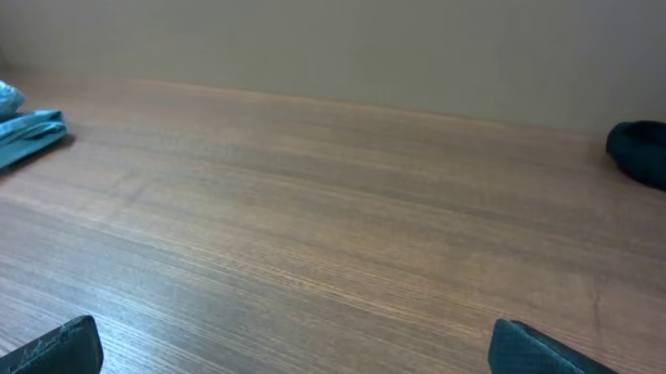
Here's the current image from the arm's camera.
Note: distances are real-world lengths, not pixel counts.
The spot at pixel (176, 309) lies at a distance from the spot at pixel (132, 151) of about 29 cm.
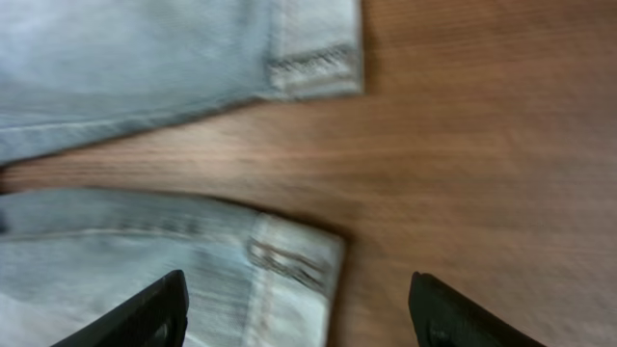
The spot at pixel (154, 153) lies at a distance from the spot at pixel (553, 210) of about 18 cm.
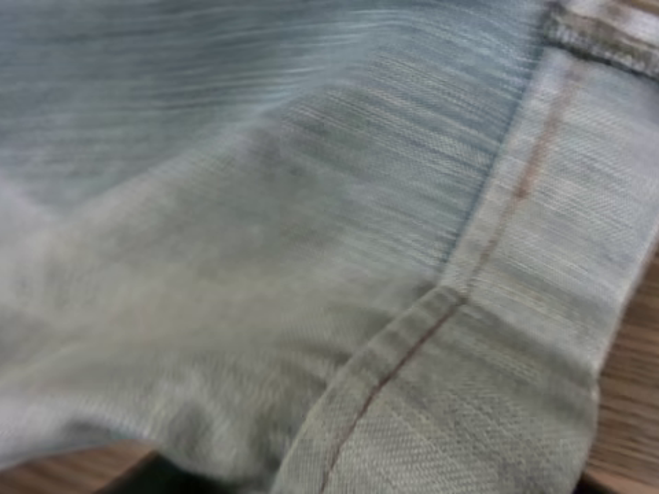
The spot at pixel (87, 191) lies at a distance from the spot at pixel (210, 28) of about 6 cm.
